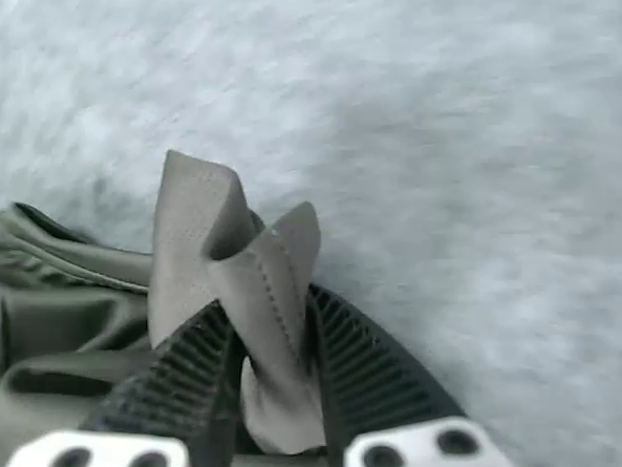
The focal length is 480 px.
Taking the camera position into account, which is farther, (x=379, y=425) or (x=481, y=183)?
(x=481, y=183)

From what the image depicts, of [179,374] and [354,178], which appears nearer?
[179,374]

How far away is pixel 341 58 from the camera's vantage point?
0.183 meters

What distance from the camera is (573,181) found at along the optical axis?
18.5cm

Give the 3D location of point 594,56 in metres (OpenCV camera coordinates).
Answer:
(0.104, -0.065, 0.174)

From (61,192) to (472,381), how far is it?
0.194 meters

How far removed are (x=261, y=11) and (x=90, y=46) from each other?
7.1 centimetres

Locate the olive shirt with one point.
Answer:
[245, 259]

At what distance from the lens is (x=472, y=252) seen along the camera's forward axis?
0.638ft

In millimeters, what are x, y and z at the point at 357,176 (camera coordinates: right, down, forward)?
(19, -23, 192)

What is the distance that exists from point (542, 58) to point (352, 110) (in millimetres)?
72

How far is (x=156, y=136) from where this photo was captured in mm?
196

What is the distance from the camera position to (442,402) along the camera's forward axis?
0.089 meters

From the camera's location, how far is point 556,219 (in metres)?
0.189

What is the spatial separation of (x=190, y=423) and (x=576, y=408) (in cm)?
18.6

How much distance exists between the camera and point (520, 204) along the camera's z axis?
0.189m

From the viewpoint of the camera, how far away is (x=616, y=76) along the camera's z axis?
0.175m
